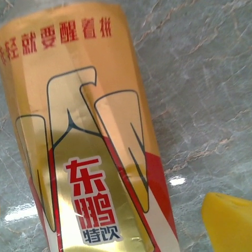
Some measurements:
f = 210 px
From the hand camera, give the glossy gold-and-red bottle seen at (87,136)'s vertical offset from the gripper centerline. Answer in m. Answer in JSON. Positive means down. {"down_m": -0.035}
What side-to-side motion aligns the claw with the glossy gold-and-red bottle seen at (87,136) (m)? Answer in JSON. Count right as positive. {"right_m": -0.005}
